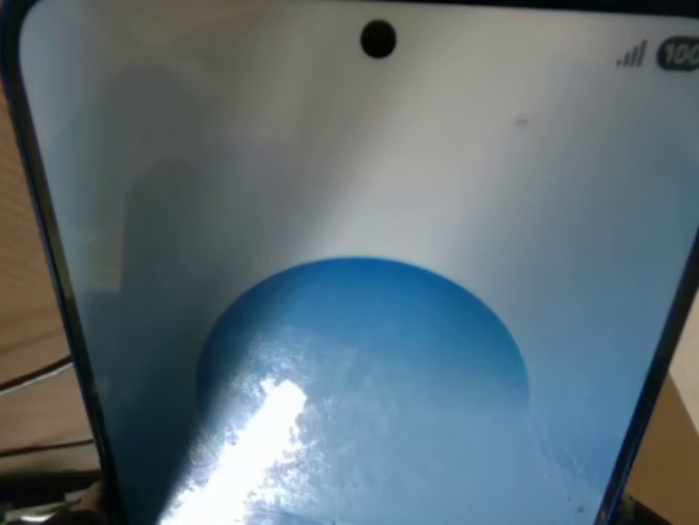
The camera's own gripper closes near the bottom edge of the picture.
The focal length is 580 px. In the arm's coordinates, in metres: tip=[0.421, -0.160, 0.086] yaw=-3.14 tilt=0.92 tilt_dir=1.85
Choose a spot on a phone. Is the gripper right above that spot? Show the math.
Phone: at (380, 197)
Going straight down, the gripper lands at: (357, 522)
Offset right in the image ≈ 0.015 m
Offset up in the image ≈ 0.044 m
Image right, in the arm's axes = (cos(yaw), sin(yaw)) = (cos(-3.14), sin(-3.14)) = (-1.000, -0.002)
Image up, in the arm's axes = (-sin(yaw), cos(yaw)) = (0.002, -1.000)
Move = offset right × image right + offset up × image up = 0.015 × (-1.000, -0.002) + 0.044 × (0.002, -1.000) = (-0.015, -0.044) m
New position = tip + move = (0.421, -0.160) + (-0.015, -0.044) = (0.406, -0.204) m
Distance to move = √((-0.015)² + (-0.044)²) = 0.046 m
Lined up (within 0.02 m)? 0.046 ≥ 0.02, so no
